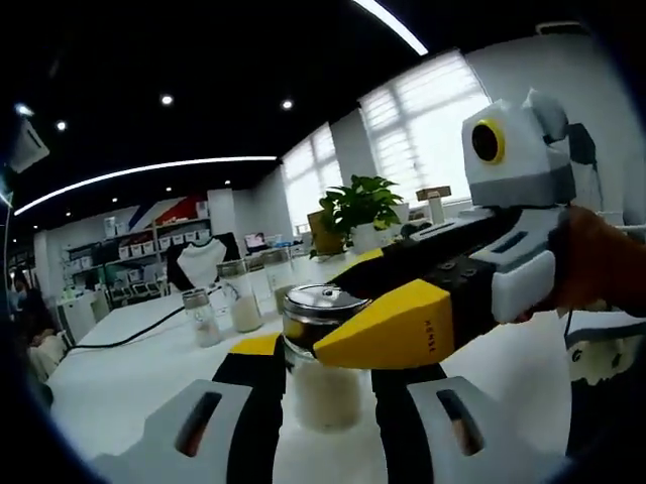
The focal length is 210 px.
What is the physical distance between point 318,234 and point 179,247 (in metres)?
0.831

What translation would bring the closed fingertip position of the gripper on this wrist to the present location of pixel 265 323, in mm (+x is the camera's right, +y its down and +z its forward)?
(-110, 96, 219)

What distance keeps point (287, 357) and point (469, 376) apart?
0.148 meters

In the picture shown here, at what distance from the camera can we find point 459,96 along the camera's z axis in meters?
1.619

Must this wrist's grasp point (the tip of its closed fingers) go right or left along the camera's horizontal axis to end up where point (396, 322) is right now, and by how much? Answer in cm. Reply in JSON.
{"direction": "right", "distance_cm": 2.2}

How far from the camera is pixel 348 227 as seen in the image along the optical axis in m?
0.968

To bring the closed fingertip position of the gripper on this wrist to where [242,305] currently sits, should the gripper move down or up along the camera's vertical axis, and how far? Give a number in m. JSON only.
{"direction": "down", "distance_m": 0.054}

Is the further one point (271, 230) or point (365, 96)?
point (271, 230)

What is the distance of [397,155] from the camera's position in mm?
2420

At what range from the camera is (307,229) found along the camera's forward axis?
4.045 meters

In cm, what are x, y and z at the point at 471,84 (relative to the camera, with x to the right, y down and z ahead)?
(156.6, -172.2, 145.6)

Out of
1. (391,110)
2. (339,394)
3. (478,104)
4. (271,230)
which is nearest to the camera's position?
(339,394)

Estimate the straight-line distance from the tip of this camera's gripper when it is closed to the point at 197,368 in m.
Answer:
0.218

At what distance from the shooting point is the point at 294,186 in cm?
412.2

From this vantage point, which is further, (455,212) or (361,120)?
(361,120)

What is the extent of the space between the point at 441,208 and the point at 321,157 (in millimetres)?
2817

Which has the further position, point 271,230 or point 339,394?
point 271,230

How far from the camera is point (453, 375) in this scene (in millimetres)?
128

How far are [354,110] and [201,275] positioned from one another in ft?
9.472

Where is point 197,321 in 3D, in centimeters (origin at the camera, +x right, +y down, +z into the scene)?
(-20.1, 12.3, 26.0)

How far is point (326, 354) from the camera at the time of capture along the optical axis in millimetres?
66

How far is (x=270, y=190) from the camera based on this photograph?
15.873ft

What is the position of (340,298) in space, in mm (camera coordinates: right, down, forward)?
(5, 28, 100)

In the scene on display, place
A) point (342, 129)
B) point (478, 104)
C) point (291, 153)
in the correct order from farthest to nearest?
1. point (291, 153)
2. point (342, 129)
3. point (478, 104)

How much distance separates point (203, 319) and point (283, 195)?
441.5 cm

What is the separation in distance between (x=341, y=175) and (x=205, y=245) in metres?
2.444

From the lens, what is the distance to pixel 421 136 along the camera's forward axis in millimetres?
2119
